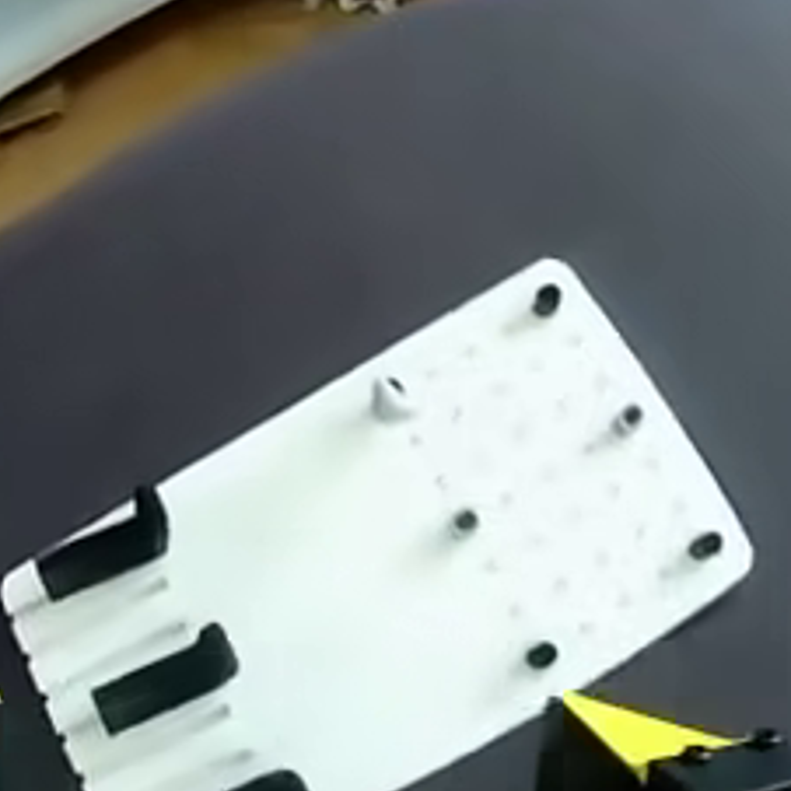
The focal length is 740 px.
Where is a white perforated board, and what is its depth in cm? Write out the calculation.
Location: (383, 628)
Edges: (271, 420), (465, 753)
Apparent span = √((465 - 271)² + (753 - 420)²) = 385 px
Real span ≈ 16.1 cm
Depth = focal length · real span / apparent span = 740 · 16.1 / 385 = 30.9 cm
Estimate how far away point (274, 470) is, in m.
0.314
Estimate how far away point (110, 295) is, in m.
0.359
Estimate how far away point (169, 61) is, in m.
1.341
